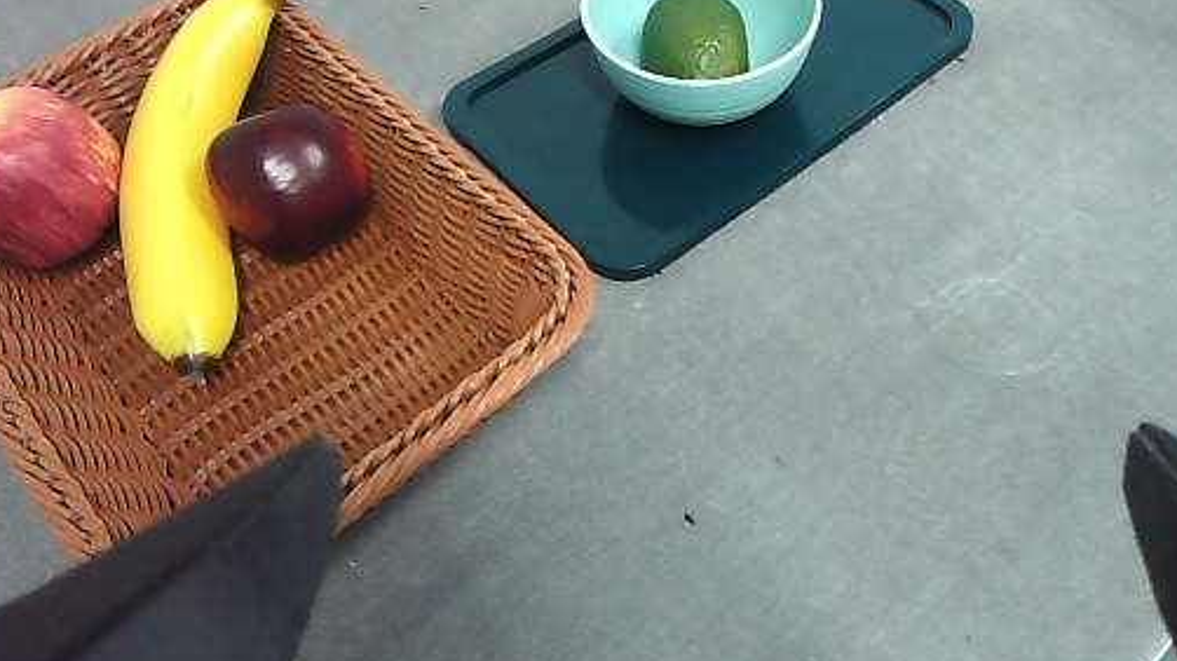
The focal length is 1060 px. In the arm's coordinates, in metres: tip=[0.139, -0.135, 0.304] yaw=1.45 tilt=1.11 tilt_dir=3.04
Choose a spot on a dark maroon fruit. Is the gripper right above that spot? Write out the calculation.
Dark maroon fruit: pixel (287, 179)
Going straight down, the gripper lands: below the image
Gap right in the image ~ -0.193 m
Gap up in the image ~ 0.248 m
Image right, in the arm's axes = (cos(yaw), sin(yaw)) = (cos(1.45), sin(1.45)) = (0.121, 0.993)
Image up, in the arm's axes = (-sin(yaw), cos(yaw)) = (-0.993, 0.121)
Move = gap right * image right + gap up * image up = -0.193 * (0.121, 0.993) + 0.248 * (-0.993, 0.121) = (-0.270, -0.162) m
Target = tip + move = (0.139, -0.135) + (-0.270, -0.162) = (-0.131, -0.297) m
Length of the move = sqrt((-0.270)**2 + (-0.162)**2) = 0.315 m
Lined up (within 0.02 m)? 0.315 >= 0.02, so no
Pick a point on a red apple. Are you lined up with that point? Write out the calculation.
Red apple: pixel (36, 174)
Going straight down, the gripper lands: below the image
Gap right in the image ~ -0.292 m
Gap up in the image ~ 0.245 m
Image right, in the arm's axes = (cos(yaw), sin(yaw)) = (cos(1.45), sin(1.45)) = (0.121, 0.993)
Image up, in the arm's axes = (-sin(yaw), cos(yaw)) = (-0.993, 0.121)
Move = gap right * image right + gap up * image up = -0.292 * (0.121, 0.993) + 0.245 * (-0.993, 0.121) = (-0.279, -0.260) m
Target = tip + move = (0.139, -0.135) + (-0.279, -0.260) = (-0.140, -0.395) m
Length of the move = sqrt((-0.279)**2 + (-0.260)**2) = 0.381 m
Lined up (within 0.02 m)? 0.381 >= 0.02, so no
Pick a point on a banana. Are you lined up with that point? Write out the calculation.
Banana: pixel (181, 184)
Going straight down, the gripper lands: below the image
Gap right in the image ~ -0.244 m
Gap up in the image ~ 0.257 m
Image right, in the arm's axes = (cos(yaw), sin(yaw)) = (cos(1.45), sin(1.45)) = (0.121, 0.993)
Image up, in the arm's axes = (-sin(yaw), cos(yaw)) = (-0.993, 0.121)
Move = gap right * image right + gap up * image up = -0.244 * (0.121, 0.993) + 0.257 * (-0.993, 0.121) = (-0.285, -0.211) m
Target = tip + move = (0.139, -0.135) + (-0.285, -0.211) = (-0.146, -0.346) m
Length of the move = sqrt((-0.285)**2 + (-0.211)**2) = 0.355 m
Lined up (within 0.02 m)? 0.355 >= 0.02, so no
